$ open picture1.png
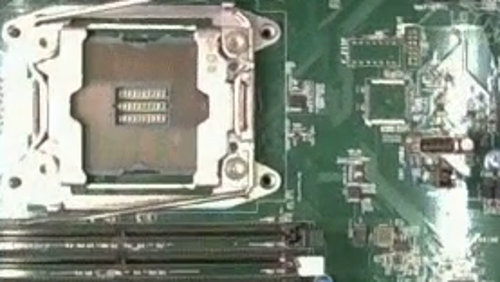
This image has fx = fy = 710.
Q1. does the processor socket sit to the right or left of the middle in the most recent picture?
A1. left

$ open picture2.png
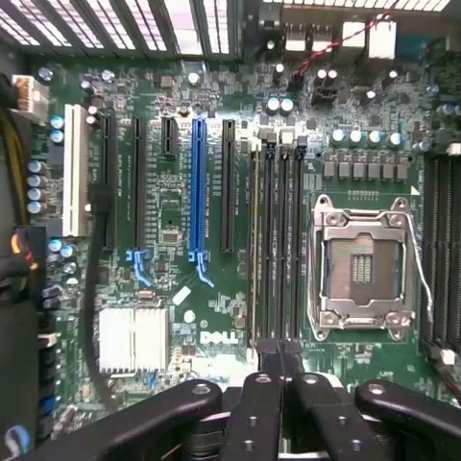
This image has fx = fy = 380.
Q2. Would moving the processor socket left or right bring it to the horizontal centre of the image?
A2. left

